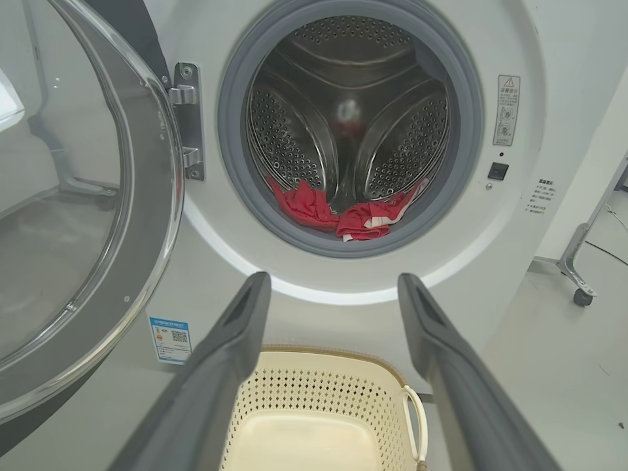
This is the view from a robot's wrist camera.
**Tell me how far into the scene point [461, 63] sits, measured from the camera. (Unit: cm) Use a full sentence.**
Measured from the camera, point [461, 63] is 35.5 cm away.

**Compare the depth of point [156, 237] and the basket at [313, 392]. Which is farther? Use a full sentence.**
Ranking point [156, 237] and the basket at [313, 392] by depth, the farther comes out as the basket at [313, 392].

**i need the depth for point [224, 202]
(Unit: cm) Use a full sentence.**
The camera depth at point [224, 202] is 45.4 cm.

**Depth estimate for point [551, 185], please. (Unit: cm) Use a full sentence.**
Along the camera's viewing axis, point [551, 185] is 38.0 cm out.

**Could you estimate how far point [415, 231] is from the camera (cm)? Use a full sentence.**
From where the picture was taken, point [415, 231] is about 44.9 cm away.

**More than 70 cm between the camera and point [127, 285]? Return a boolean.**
false

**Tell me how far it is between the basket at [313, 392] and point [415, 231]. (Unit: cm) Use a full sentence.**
As the crow flies, the basket at [313, 392] to point [415, 231] is 31.8 cm.

